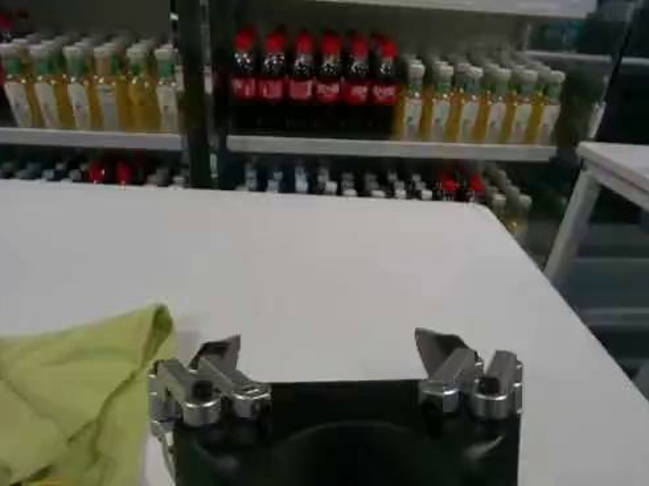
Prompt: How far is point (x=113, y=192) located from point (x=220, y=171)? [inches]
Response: 19.5 in

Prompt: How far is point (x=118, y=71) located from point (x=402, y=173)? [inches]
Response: 32.5 in

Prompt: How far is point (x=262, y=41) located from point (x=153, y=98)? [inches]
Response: 11.9 in

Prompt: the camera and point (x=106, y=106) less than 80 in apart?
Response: yes

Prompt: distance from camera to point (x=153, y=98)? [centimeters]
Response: 108.3 cm

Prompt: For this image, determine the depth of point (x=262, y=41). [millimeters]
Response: 1073 mm

